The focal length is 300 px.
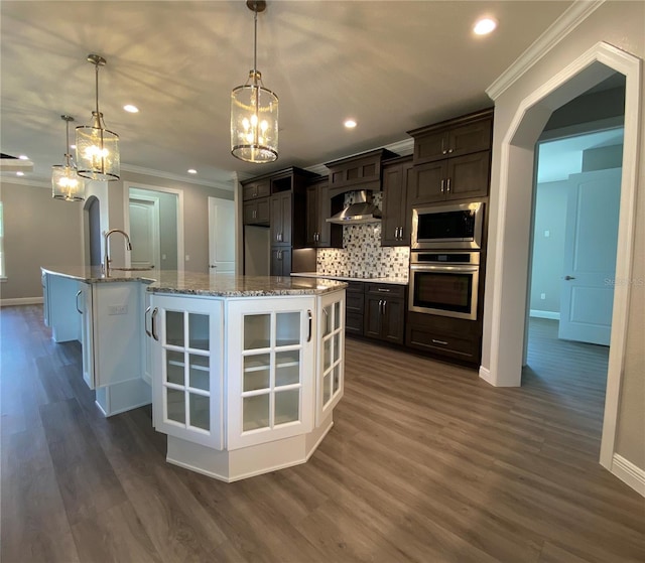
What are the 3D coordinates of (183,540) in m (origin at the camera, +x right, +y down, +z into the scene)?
(-0.56, 1.04, 1.21)

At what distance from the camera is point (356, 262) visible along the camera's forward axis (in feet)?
16.0

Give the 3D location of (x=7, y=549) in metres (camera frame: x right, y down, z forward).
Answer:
(-1.20, 1.02, 1.15)

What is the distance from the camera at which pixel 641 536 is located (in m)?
1.26

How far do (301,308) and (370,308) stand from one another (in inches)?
102

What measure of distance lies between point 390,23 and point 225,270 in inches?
228

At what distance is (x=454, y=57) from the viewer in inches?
92.4

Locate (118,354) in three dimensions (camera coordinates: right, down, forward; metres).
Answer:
(-1.49, 0.53, 2.20)

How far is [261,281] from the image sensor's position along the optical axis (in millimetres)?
2072

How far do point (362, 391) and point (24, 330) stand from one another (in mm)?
5124

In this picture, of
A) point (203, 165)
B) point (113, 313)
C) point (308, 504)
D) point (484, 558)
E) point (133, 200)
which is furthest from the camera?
point (133, 200)

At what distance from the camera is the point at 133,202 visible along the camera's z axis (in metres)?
7.13

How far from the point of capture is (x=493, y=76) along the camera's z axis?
8.46 feet

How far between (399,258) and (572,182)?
271cm

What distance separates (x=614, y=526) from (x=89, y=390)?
3.54 m

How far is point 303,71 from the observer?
2.56 m

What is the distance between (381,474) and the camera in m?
1.61

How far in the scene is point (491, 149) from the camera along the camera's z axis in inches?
114

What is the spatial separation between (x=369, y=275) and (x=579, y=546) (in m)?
3.68

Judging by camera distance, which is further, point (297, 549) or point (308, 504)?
point (308, 504)

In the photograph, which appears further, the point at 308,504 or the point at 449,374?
the point at 449,374

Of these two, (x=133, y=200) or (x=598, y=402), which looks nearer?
(x=598, y=402)

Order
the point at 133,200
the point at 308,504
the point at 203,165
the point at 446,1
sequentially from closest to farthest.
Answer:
the point at 308,504
the point at 446,1
the point at 203,165
the point at 133,200
